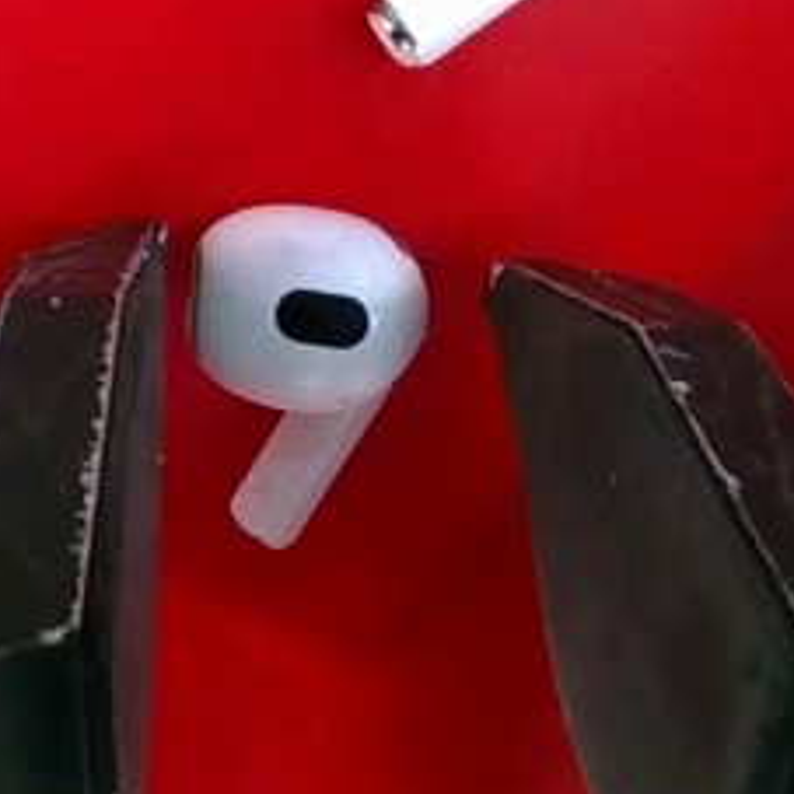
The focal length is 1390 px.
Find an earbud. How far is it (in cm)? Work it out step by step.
Position in the image: (309, 309)
Opposite edges: (194, 303), (374, 418)
Span in pixels = sqrt((374 - 194)^2 + (418 - 303)^2) = 214 px
True span: about 1.6 cm
Distance from the camera = focal length * true span / span in pixels = 1390 * 1.6 / 214 = 10.4 cm
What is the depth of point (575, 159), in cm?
10.5
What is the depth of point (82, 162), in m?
0.101
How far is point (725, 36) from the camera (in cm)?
10.2
